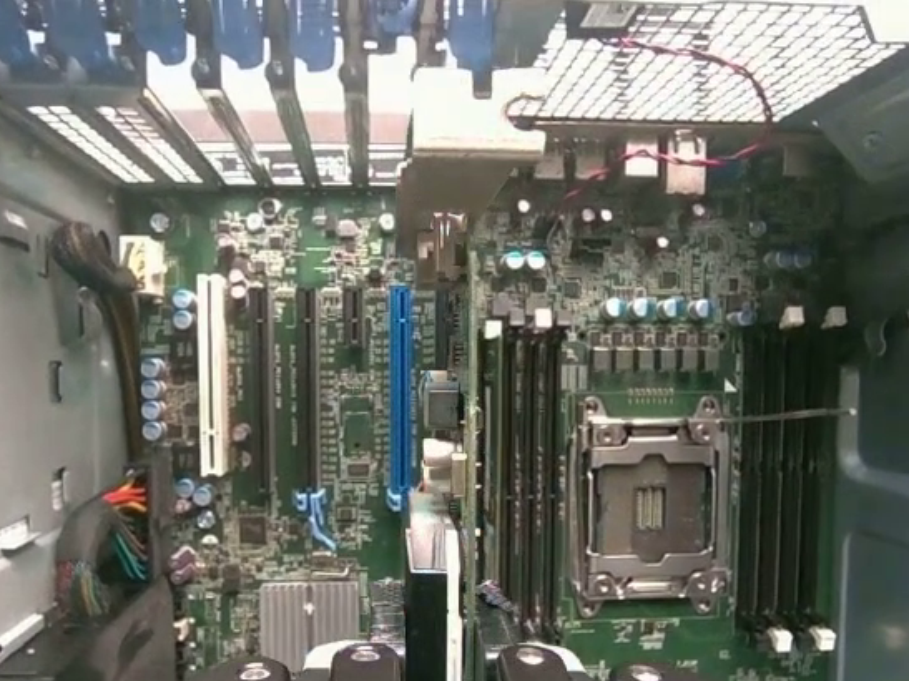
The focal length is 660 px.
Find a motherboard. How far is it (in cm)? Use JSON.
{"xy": [619, 376], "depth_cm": 30.0}
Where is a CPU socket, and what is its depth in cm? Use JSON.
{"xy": [648, 514], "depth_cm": 30.3}
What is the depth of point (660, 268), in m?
0.299
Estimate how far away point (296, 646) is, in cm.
29.4
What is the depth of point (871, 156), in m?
0.243
